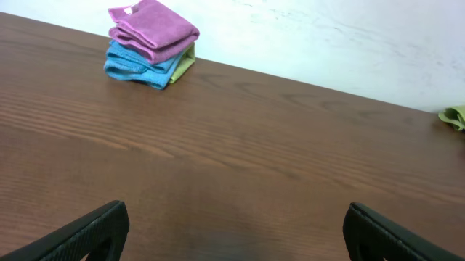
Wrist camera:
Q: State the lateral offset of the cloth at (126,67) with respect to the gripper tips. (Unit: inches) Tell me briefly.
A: Probably 7.6 in left.
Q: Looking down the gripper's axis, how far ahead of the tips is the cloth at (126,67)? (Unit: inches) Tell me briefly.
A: Close to 13.9 in.
